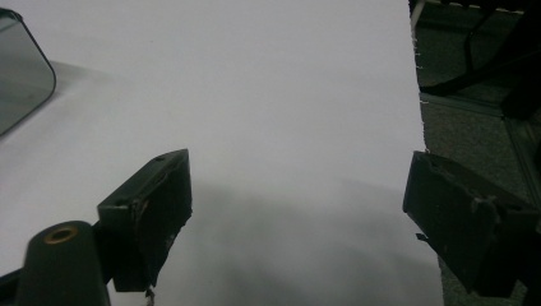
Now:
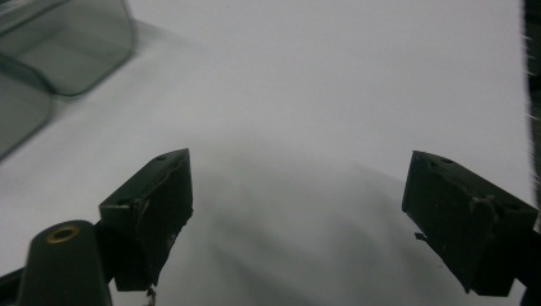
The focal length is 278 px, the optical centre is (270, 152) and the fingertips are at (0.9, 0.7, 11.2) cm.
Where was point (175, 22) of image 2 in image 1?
[97, 60]
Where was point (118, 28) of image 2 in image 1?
[36, 72]
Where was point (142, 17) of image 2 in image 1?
[61, 58]
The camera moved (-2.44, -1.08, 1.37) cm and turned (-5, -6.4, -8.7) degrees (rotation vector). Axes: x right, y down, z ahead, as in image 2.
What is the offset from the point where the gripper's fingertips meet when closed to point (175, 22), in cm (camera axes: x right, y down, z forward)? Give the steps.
Match in image 1: (97, 60)
Lens distortion: small
Corrected for the turn = (97, 60) rotated by (5, 6.4, 8.7) degrees = (149, 16)
Shift in x = 149 - 175 = -26 px
Pixels from centre = 149 - 270 = -121 px
Depth = (focal length * move right - pixels from centre * move ahead) / shift = (278 * (-2.44) - (-121) * 1.37) / (-26) = (-678.32 - (-165.77)) / (-26) = -512.55 / (-26) = 19.7 cm
Right of the camera = (x - centre x) * depth / focal length = (175 - 270) * 19.7 / 278 = -6.7 cm
Down from the camera = (y - centre y) * depth / focal length = (22 - 152) * 19.7 / 278 = -9.2 cm
From the fingertips = (right, down, depth) - fingertips = (-6.7, -9.2, 19.7) - (0.9, 0.7, 11.2) = (-7.6, -9.9, 8.5) cm
Between the fingers? no
